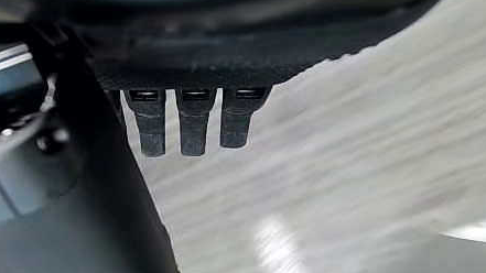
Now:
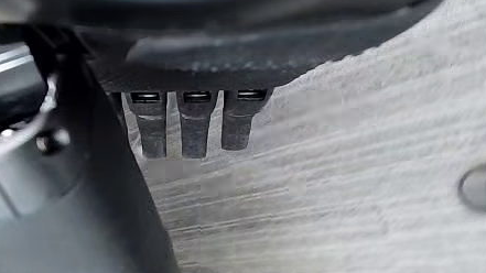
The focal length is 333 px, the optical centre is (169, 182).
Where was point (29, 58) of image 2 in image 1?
on the gripper
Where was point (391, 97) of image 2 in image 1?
[181, 167]
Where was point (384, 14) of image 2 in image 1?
on the gripper
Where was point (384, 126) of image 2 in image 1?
[179, 190]
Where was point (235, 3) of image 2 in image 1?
on the gripper
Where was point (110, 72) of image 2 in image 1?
on the gripper
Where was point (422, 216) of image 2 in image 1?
[213, 258]
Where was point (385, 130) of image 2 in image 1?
[180, 193]
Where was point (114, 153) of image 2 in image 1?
on the gripper
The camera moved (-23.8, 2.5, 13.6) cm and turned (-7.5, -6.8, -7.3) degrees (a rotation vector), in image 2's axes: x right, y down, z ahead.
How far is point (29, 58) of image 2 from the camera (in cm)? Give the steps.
Same point in image 1: it moves with the camera, so can't triangulate
Depth by eye: about 5.1 cm
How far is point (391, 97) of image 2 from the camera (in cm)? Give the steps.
Same point in image 1: (181, 167)
Lens distortion: small
Without the rotation = (181, 167) rotated by (7.5, 6.8, 7.3) degrees = (226, 127)
Disparity in x = 226 - 391 = -165 px
Pixels from centre = 226 - 169 = 57 px
Depth = (focal length * move right - pixels from centre * move ahead) / disparity = (333 * (-23.8) - 57 * 13.6) / (-165) = (-7925.4 - 775.2) / (-165) = -8700.6 / (-165) = 52.7 cm
